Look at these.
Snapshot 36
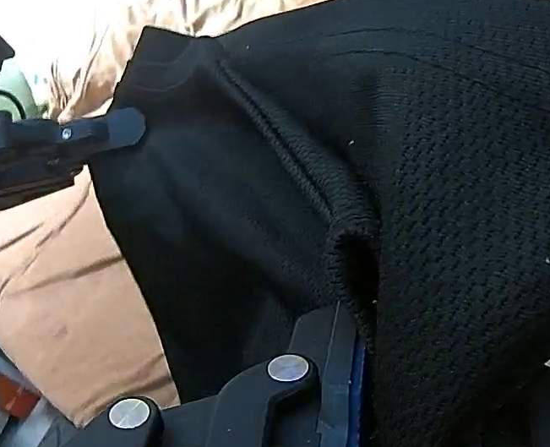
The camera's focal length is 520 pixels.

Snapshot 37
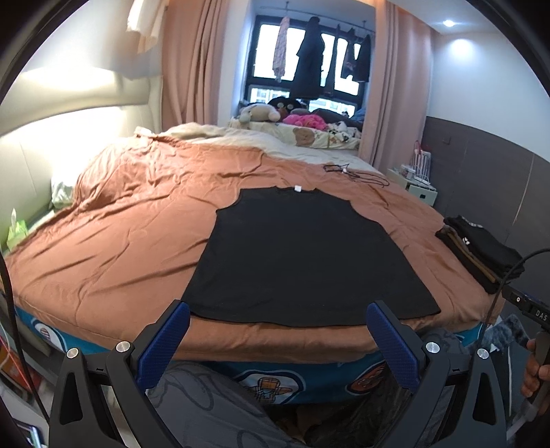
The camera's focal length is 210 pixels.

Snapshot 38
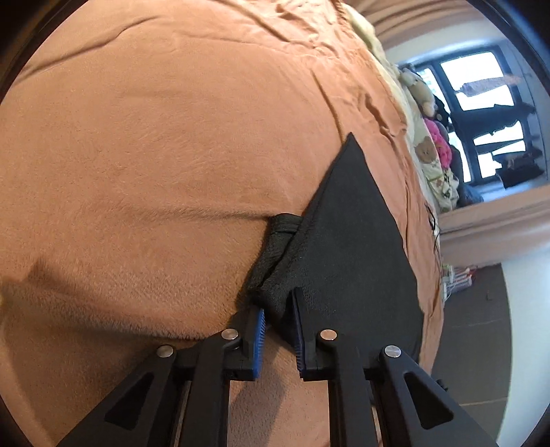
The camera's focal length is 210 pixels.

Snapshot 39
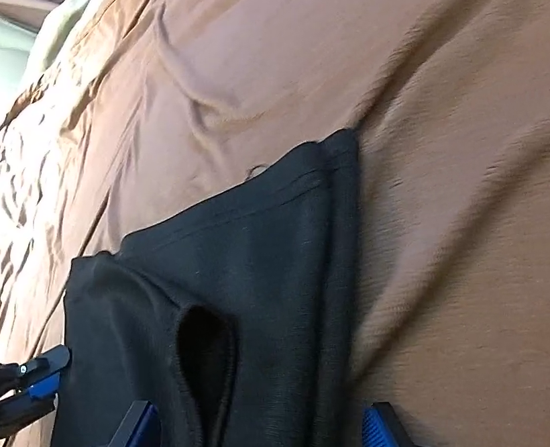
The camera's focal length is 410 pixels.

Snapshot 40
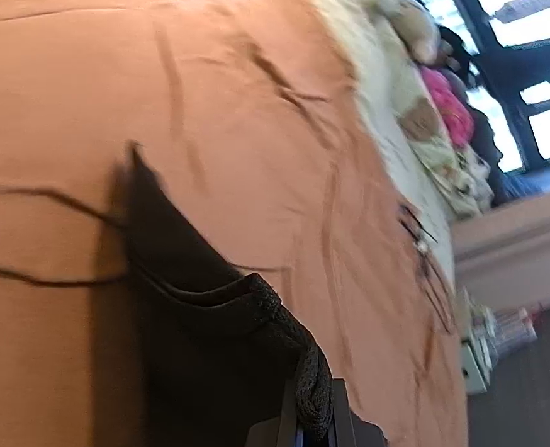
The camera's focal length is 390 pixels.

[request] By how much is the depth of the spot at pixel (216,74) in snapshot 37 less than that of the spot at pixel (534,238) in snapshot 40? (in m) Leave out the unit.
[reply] 0.289
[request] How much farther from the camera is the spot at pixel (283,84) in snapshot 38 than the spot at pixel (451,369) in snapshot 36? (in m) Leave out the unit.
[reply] 0.114
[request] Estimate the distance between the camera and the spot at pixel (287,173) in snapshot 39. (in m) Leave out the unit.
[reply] 0.167
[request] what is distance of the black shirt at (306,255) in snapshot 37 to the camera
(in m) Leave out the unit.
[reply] 0.451
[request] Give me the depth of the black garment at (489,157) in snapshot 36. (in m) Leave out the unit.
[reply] 0.081
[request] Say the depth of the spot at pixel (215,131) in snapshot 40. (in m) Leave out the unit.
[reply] 0.457
